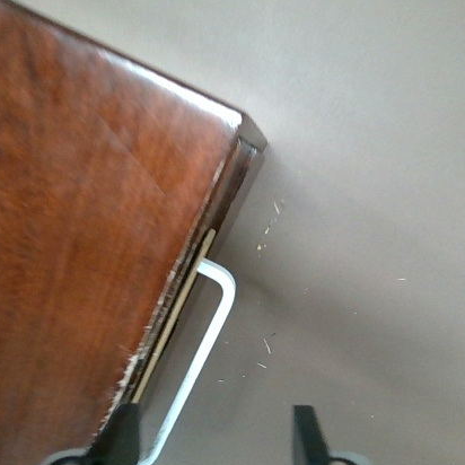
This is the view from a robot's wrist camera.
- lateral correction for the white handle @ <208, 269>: left
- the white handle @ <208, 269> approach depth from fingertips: 12.3 centimeters
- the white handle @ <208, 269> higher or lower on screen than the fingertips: higher
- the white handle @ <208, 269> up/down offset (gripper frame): 4.9 centimeters up
